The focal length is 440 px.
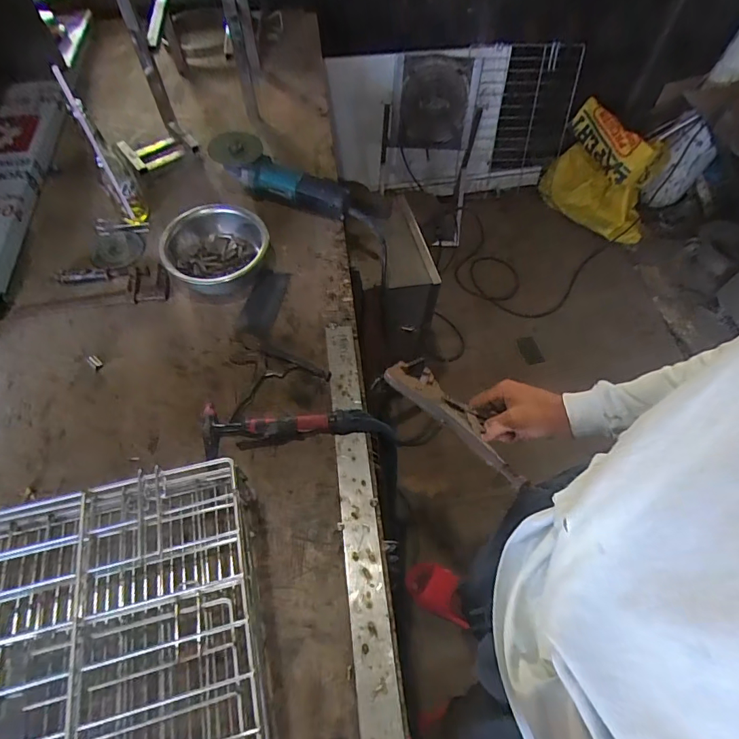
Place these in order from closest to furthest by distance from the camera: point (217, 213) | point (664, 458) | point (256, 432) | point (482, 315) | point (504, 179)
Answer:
point (664, 458) → point (256, 432) → point (217, 213) → point (482, 315) → point (504, 179)

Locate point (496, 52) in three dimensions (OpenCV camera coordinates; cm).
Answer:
(53.7, -133.5, 185.8)

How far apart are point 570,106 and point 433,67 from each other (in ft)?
3.18

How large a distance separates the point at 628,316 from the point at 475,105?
1.10 metres

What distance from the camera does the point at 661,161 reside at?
1875mm

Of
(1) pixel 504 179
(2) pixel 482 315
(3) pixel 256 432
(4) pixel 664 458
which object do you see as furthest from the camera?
(1) pixel 504 179

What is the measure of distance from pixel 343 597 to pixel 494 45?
214.9 centimetres

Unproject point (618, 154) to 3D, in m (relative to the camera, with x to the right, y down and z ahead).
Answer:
(1.027, -0.887, 1.819)

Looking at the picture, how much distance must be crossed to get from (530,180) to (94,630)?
2476 mm

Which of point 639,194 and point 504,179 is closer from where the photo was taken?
point 639,194

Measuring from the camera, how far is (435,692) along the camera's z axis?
3.611 feet

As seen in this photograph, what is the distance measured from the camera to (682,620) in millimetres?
210

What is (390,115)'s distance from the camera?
1991 mm

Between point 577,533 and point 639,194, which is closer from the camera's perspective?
point 577,533

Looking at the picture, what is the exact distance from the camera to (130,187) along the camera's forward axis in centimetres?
85.6

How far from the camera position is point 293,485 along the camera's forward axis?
633mm

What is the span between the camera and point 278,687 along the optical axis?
508mm

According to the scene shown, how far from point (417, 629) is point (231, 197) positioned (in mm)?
1178

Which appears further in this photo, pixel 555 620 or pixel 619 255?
pixel 619 255

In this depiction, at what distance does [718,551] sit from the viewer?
7.97 inches

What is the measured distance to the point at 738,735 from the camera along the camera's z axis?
0.612ft

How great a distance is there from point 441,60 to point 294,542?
1.80 meters

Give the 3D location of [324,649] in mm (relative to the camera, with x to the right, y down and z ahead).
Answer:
(-54, 335, 527)
